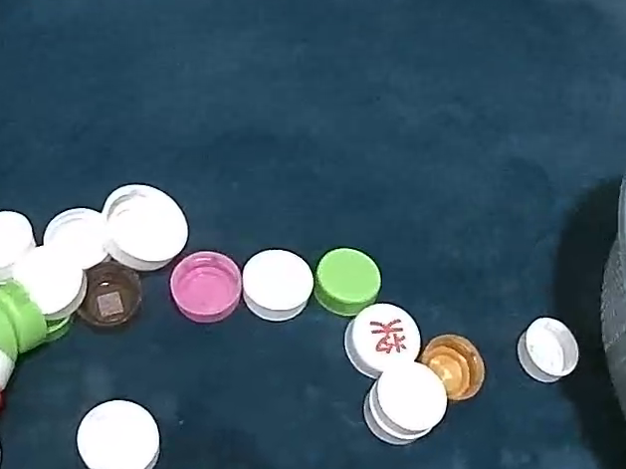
**Question:** Once the picture is given a quarter turn to the left, is the amber cap at <452, 366> positioned higher or lower than the pink cap at <206, 285>?
Options: higher | lower
**Answer:** higher

**Question:** From the viewpoint of someone looking back toward the camera, is the green cap at <348, 282> right of the lone white cap at <548, 349>?
Options: yes | no
**Answer:** yes

**Question:** In OpenGL-style texture coordinates with v = 0 at the bottom of the image, which has the smaller v, the pink cap at <206, 285> or the amber cap at <452, 366>?
Options: the pink cap | the amber cap
**Answer:** the amber cap

**Question:** Suppose something hits the amber cap at <452, 366> on the side next to the green cap at <348, 282>. Does the amber cap at <452, 366> move left or right in the image?
Options: left | right
**Answer:** right

**Question:** To shift the view from the pink cap at <206, 285> toward the lone white cap at <548, 349>, should the camera pan left or right?
Options: right | left
**Answer:** right

